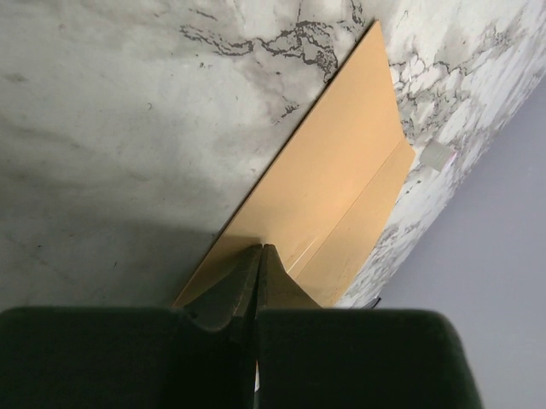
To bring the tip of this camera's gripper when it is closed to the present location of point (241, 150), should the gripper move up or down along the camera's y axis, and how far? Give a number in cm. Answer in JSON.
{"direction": "up", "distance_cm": 3.7}

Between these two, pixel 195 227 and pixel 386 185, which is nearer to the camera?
pixel 195 227

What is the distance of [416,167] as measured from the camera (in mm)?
284

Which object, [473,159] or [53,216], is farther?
[473,159]

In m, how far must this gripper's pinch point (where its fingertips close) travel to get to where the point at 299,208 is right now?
0.03

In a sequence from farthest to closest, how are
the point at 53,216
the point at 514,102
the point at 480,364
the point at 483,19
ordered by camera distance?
the point at 480,364, the point at 514,102, the point at 483,19, the point at 53,216

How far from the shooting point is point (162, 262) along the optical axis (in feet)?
0.36

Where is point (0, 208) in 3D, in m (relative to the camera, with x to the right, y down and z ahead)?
(-0.053, 0.000, 0.063)

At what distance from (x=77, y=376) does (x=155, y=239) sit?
0.07 metres

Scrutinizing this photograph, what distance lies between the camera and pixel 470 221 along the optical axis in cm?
64.7

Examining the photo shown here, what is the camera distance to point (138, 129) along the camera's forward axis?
2.93 inches

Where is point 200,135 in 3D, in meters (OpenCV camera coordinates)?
(-0.020, -0.019, 0.089)

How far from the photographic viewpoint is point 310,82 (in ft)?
0.36

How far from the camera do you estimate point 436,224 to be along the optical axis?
0.68 meters

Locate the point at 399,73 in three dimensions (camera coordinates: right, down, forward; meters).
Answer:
(0.057, -0.062, 0.152)

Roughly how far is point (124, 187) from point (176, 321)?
5.7 cm

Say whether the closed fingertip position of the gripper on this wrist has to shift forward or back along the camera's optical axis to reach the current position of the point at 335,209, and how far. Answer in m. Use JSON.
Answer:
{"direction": "forward", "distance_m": 0.046}

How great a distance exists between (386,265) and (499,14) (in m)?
0.40

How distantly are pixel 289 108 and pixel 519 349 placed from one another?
0.74m

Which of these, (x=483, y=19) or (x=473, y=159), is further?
(x=473, y=159)

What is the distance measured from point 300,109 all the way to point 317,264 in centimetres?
13.5

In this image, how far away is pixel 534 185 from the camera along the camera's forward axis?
0.59 m

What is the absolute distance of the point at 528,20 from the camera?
0.26 meters

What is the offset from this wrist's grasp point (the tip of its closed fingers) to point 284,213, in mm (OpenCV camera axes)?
(11, -17, 1)

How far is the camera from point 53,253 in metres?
0.08

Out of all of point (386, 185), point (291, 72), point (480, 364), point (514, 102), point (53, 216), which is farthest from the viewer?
point (480, 364)

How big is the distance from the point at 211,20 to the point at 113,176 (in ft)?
0.14
